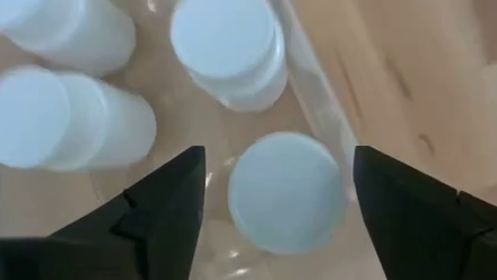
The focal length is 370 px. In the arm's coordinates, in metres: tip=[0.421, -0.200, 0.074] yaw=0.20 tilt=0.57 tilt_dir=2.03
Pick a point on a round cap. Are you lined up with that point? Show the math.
Round cap: pixel (25, 101)
Going straight down, the gripper lands at: (290, 166)
Error right in the image ≈ -0.093 m
Error up in the image ≈ 0.023 m
Image right, in the arm's axes = (cos(yaw), sin(yaw)) = (cos(0.20), sin(0.20)) = (0.980, 0.199)
Image up, in the arm's axes = (-sin(yaw), cos(yaw)) = (-0.199, 0.980)
Move = error right · image right + error up · image up = -0.093 · (0.980, 0.199) + 0.023 · (-0.199, 0.980) = (-0.096, 0.004) m
Target = tip + move = (0.421, -0.200) + (-0.096, 0.004) = (0.325, -0.196) m
Length of the move = √((-0.096)² + 0.004²) = 0.096 m
Lined up (within 0.02 m)? 0.096 ≥ 0.02, so no
